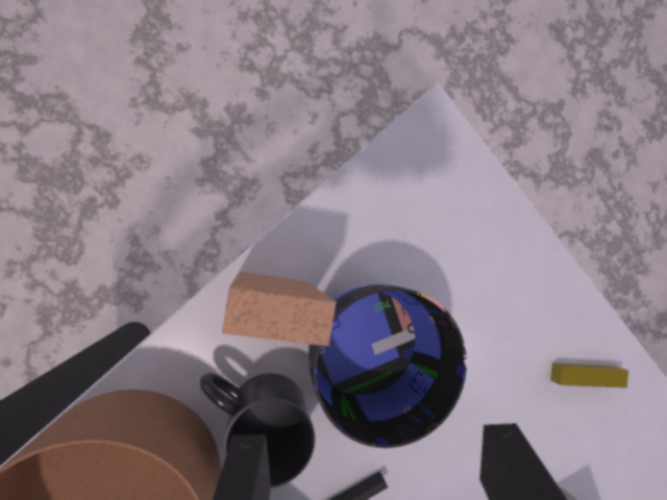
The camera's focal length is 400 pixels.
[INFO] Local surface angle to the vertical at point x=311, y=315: 90 degrees
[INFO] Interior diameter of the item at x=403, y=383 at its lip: 12.2 centimetres
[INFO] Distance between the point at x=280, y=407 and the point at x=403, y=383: 12.2 centimetres
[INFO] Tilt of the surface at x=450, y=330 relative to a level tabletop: 89 degrees
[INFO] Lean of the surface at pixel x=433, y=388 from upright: 4 degrees
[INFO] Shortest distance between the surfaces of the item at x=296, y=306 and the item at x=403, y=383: 0.7 centimetres
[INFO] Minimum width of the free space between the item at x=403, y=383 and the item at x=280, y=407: 1.4 centimetres
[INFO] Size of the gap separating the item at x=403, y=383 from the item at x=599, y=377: 15.6 centimetres
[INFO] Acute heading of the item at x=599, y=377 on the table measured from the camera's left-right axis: 6 degrees
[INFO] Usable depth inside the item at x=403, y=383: 8.3 centimetres
